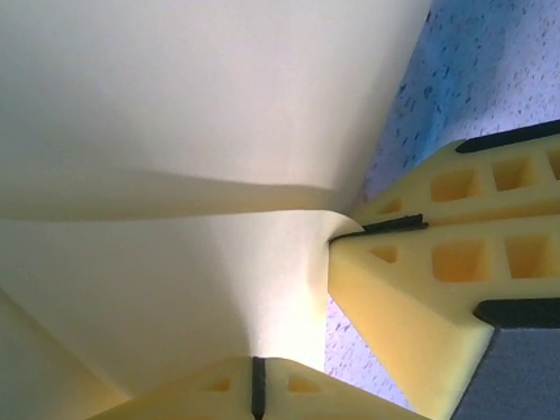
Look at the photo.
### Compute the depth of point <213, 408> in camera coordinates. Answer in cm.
It's roughly 7.1 centimetres from the lens.

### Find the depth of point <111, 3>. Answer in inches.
Looks like 2.2 inches.

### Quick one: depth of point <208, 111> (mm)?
About 74 millimetres.

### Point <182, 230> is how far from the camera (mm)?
Around 77 millimetres.

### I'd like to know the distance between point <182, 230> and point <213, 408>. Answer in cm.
My estimate is 2.6 centimetres.

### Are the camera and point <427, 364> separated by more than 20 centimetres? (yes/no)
no

